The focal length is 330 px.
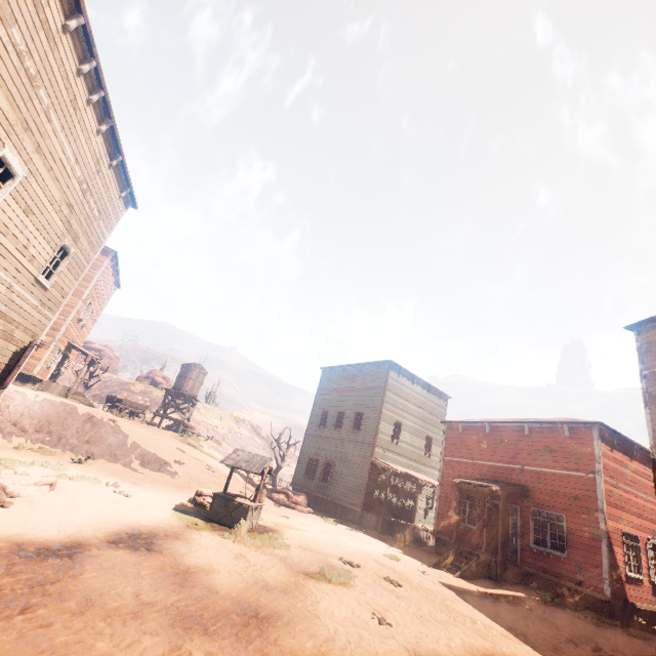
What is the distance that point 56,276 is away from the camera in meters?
11.7

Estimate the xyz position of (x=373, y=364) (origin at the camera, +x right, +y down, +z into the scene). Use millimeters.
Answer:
(3587, 2862, 25797)

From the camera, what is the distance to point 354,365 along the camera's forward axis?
27.5 m

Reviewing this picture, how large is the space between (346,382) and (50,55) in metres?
23.8

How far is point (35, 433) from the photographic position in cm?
1548

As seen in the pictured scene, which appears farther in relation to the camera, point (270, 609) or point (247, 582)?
point (247, 582)

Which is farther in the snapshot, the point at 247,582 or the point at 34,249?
the point at 34,249

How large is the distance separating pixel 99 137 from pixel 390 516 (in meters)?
24.2

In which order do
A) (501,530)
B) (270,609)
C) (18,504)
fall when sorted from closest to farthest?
1. (270,609)
2. (18,504)
3. (501,530)

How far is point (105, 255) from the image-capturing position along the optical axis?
81.9 feet

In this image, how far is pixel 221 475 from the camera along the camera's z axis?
21.7 m

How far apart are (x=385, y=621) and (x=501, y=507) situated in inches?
392

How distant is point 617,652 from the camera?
8297mm

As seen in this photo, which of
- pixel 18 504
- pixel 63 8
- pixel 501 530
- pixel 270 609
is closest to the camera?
pixel 270 609

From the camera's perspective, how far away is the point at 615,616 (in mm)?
11586

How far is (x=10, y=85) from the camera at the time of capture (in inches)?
292

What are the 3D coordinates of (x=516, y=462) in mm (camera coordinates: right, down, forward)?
(9202, 6594, 16047)

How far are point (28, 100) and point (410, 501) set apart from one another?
89.5ft

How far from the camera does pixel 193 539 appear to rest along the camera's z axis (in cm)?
844

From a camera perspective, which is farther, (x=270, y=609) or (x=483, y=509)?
(x=483, y=509)

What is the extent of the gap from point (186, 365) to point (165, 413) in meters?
4.84

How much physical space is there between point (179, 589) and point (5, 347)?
10164mm

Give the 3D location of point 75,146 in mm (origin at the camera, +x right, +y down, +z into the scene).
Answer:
(-7830, -5638, 10164)
